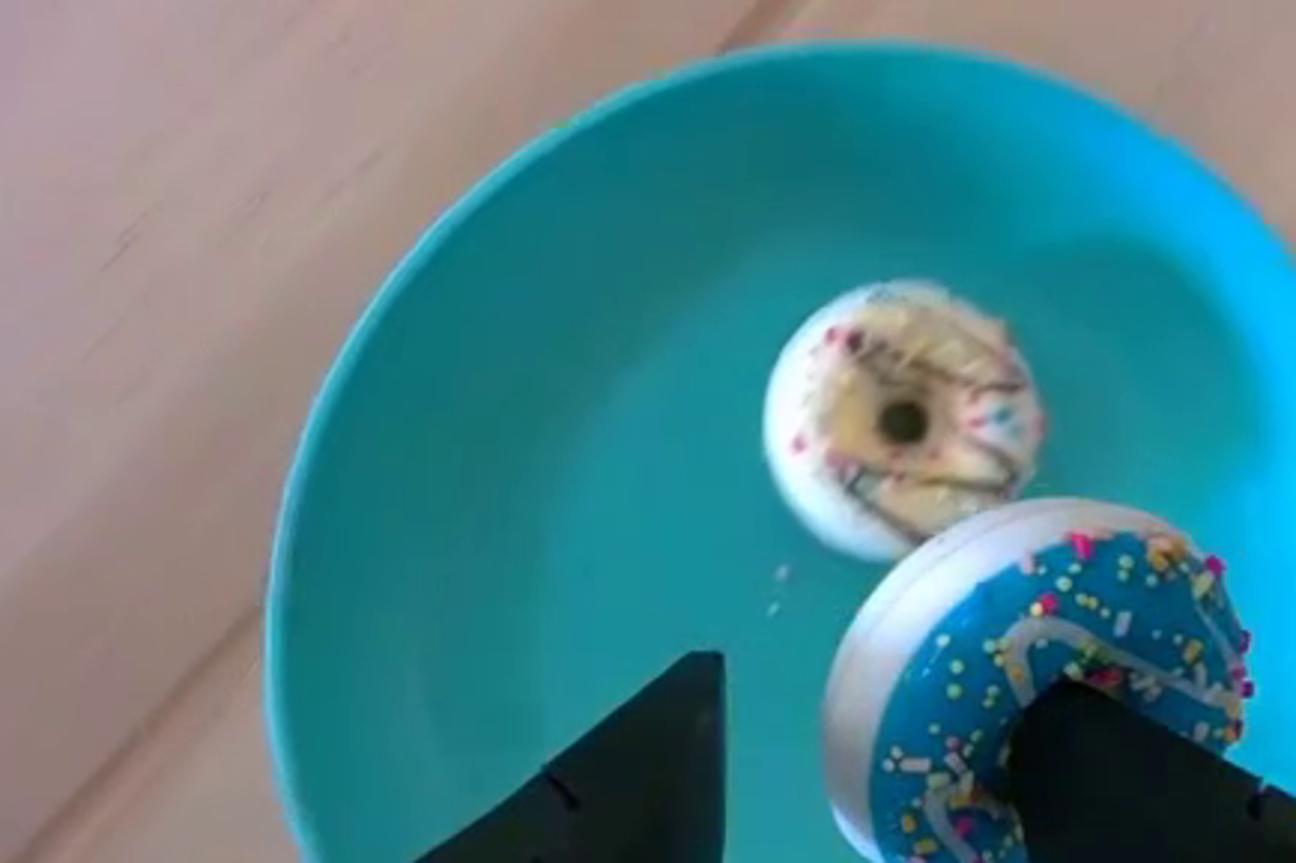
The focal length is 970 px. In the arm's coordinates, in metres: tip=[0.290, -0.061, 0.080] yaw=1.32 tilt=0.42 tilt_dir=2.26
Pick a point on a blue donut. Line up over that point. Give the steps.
Blue donut: at (960, 679)
Spot straight below the gripper: (883, 698)
Gap right in the image ≈ 0.000 m
Gap up in the image ≈ 0.005 m
Image right, in the arm's axes = (cos(yaw), sin(yaw)) = (cos(1.32), sin(1.32)) = (0.248, 0.969)
Image up, in the arm's axes = (-sin(yaw), cos(yaw)) = (-0.969, 0.248)
Move = gap right × image right + gap up × image up = 0.000 × (0.248, 0.969) + 0.005 × (-0.969, 0.248) = (-0.005, 0.001) m
Target = tip + move = (0.290, -0.061) + (-0.005, 0.001) = (0.285, -0.060) m
Length of the move = √((-0.005)² + 0.001²) = 0.005 m
Lined up already (within 0.02 m)? 0.005 < 0.02, so yes
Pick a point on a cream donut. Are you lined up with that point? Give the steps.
Cream donut: at (909, 416)
Spot straight below the gripper: (883, 698)
Gap right in the image ≈ 0.023 m
Gap up in the image ≈ 0.038 m
Image right, in the arm's axes = (cos(yaw), sin(yaw)) = (cos(1.32), sin(1.32)) = (0.248, 0.969)
Image up, in the arm's axes = (-sin(yaw), cos(yaw)) = (-0.969, 0.248)
Move = gap right × image right + gap up × image up = 0.023 × (0.248, 0.969) + 0.038 × (-0.969, 0.248) = (-0.031, 0.032) m
Target = tip + move = (0.290, -0.061) + (-0.031, 0.032) = (0.259, -0.029) m
Length of the move = √((-0.031)² + 0.032²) = 0.045 m
Lined up (within 0.02 m)? 0.045 ≥ 0.02, so no
